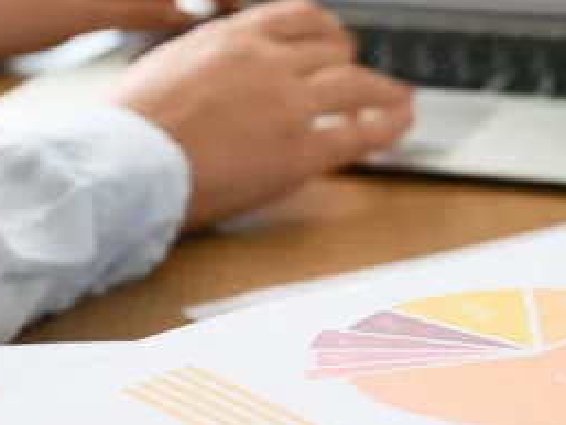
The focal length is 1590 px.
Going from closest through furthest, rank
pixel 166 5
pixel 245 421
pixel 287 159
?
pixel 245 421 < pixel 287 159 < pixel 166 5

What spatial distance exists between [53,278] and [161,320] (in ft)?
0.16

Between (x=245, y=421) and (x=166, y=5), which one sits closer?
(x=245, y=421)

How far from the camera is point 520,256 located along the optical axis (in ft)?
1.80

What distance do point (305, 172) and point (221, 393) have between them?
0.31 metres

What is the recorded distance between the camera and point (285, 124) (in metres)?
0.75

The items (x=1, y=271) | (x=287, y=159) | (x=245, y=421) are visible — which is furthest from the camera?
(x=287, y=159)

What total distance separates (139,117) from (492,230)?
0.17 metres

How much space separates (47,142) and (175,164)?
0.19 feet

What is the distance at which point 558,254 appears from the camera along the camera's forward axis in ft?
1.80

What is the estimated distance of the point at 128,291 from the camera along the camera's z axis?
68 cm

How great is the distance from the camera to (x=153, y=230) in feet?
2.26

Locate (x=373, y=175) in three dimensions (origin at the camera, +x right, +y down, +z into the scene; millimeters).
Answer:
(45, -19, 793)

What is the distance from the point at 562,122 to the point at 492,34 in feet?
0.52

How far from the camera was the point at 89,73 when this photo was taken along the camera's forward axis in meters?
0.94

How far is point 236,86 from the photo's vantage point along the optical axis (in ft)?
2.47

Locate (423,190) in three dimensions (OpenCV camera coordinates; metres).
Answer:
(0.07, -0.01, 0.76)

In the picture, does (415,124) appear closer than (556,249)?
No

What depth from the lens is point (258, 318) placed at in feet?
1.65

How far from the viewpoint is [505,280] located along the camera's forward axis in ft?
1.73

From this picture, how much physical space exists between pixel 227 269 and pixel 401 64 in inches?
9.9

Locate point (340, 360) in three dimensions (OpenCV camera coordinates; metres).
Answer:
(0.02, 0.04, 0.47)

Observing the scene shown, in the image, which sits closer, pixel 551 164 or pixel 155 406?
pixel 155 406
